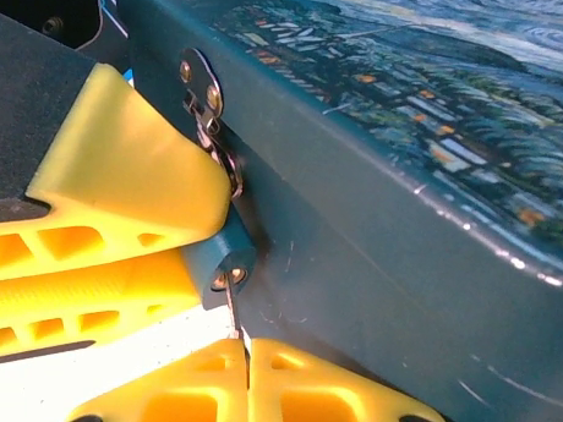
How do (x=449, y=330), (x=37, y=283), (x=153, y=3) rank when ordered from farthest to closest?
1. (x=153, y=3)
2. (x=37, y=283)
3. (x=449, y=330)

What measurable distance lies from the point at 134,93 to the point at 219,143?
0.068 ft

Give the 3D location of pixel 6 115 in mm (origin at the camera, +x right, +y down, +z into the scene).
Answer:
(-49, -17, 81)

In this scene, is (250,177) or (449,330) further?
(250,177)

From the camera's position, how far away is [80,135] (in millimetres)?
81

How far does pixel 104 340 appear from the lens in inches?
4.49

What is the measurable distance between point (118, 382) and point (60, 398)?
47 millimetres

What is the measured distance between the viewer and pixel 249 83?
3.38 inches

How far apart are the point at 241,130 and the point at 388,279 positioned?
0.039 metres

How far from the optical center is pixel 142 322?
0.366 feet

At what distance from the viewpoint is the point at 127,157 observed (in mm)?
86

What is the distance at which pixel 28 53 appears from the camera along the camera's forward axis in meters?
0.092

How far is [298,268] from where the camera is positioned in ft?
0.301

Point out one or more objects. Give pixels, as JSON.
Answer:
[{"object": "lil silvery hasp", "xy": [198, 94]}]

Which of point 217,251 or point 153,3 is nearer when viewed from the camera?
point 217,251

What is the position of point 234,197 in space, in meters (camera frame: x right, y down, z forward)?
(-0.010, -0.003, 0.103)

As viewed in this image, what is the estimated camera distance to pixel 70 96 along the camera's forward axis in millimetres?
86

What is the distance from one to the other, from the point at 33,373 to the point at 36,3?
252 millimetres
